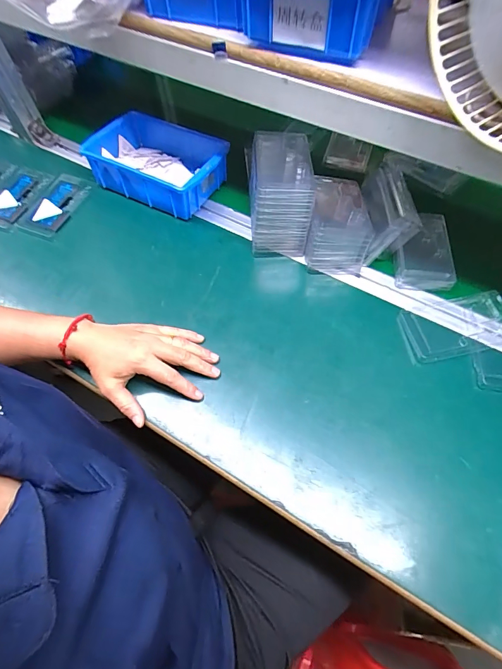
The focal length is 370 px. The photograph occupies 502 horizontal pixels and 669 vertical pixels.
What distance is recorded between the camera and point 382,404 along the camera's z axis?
426mm

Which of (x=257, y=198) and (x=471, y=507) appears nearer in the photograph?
(x=471, y=507)

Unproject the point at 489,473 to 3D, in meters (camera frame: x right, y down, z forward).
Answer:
(0.253, 0.147, 0.392)

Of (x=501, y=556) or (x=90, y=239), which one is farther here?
(x=90, y=239)

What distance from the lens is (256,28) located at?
1.432 feet

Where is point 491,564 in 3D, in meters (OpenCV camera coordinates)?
(0.230, 0.219, 0.354)

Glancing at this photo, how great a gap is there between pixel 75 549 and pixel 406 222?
1.568 ft

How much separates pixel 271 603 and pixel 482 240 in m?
0.604

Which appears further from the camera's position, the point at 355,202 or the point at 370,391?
the point at 355,202

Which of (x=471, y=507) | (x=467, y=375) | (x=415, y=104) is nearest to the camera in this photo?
(x=415, y=104)

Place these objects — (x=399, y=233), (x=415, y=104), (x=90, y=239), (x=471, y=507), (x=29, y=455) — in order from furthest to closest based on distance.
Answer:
(x=90, y=239)
(x=399, y=233)
(x=471, y=507)
(x=415, y=104)
(x=29, y=455)

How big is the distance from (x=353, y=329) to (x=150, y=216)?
0.363m

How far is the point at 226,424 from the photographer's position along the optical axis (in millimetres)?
434

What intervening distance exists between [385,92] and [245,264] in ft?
0.865

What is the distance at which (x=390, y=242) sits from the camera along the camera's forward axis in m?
0.494

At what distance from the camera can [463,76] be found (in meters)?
0.298

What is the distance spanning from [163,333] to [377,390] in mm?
266

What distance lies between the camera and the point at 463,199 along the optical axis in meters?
0.575

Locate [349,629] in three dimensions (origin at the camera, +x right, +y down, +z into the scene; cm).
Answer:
(21.1, 63.0, 79.0)

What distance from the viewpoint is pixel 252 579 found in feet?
1.548

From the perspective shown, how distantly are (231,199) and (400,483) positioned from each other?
470 millimetres

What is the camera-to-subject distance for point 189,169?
2.159 ft

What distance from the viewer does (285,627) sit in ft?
1.483
